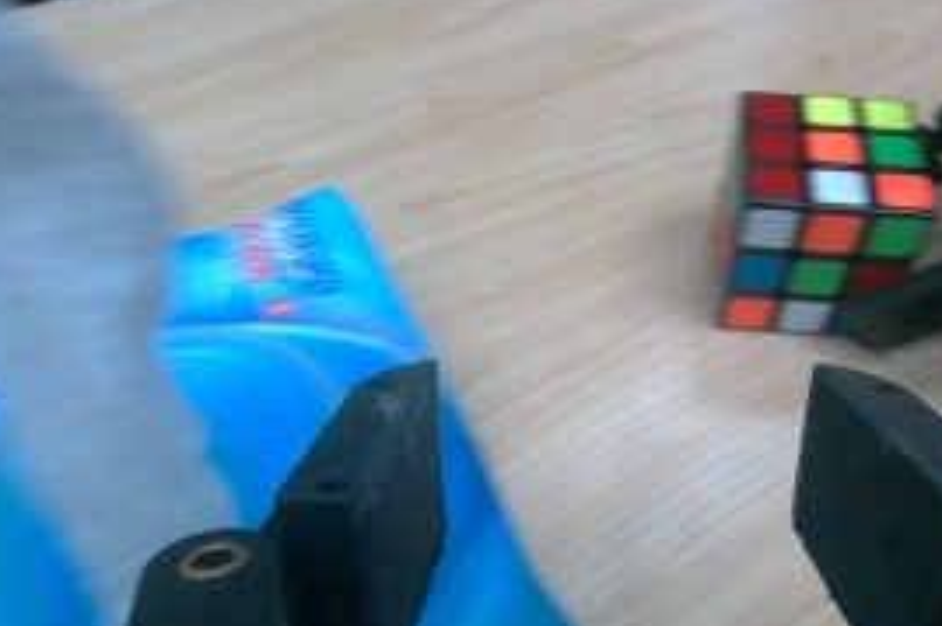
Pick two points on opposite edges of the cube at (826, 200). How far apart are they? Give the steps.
Real size ≈ 7.5 cm
Edge pixels: (820, 329), (832, 95)
Apparent size = sqrt((832 - 820)^2 + (329 - 95)^2) = 234 px
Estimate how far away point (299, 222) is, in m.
0.20
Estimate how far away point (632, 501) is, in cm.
22.8
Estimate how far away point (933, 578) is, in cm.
7.3
